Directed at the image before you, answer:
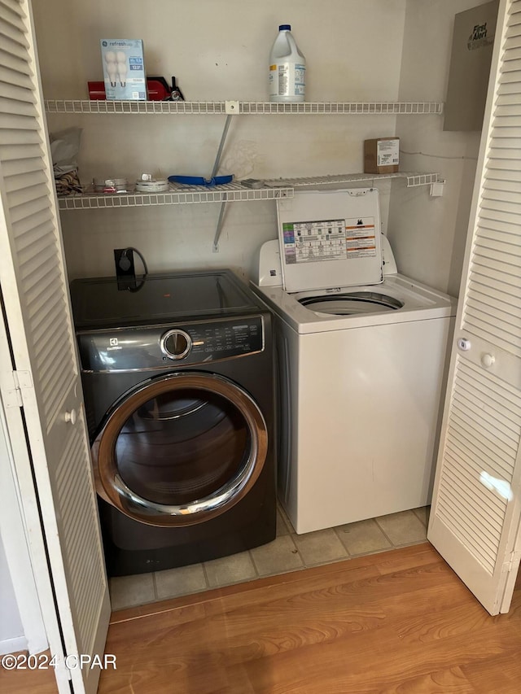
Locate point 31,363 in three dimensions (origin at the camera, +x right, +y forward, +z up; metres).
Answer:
(-0.46, 1.06, -0.03)

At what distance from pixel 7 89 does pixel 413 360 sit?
149 centimetres

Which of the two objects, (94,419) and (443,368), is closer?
(94,419)

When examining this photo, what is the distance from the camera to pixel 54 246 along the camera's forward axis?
4.24 feet

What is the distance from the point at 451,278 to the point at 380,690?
143 cm

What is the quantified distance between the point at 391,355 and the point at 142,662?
127 centimetres

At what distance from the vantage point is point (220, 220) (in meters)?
2.22

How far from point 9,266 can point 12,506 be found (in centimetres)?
67

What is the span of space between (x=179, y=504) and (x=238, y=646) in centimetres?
48

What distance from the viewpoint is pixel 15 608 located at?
154 cm

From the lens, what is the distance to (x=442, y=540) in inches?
76.4

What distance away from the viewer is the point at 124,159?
2059 mm

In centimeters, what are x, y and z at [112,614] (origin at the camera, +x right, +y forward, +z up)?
(-49, 176, -88)

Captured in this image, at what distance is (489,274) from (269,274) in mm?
926

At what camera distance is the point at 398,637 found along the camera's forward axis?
5.49 ft

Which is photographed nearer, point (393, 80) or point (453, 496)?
point (453, 496)

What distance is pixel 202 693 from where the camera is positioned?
1513mm

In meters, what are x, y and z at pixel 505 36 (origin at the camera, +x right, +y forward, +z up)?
(0.64, 1.39, 0.81)

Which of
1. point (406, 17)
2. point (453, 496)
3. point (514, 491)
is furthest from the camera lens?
point (406, 17)

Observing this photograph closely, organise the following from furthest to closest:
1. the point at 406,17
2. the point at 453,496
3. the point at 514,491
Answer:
1. the point at 406,17
2. the point at 453,496
3. the point at 514,491

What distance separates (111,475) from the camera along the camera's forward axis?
5.53ft

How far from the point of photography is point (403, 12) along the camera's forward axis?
219 centimetres
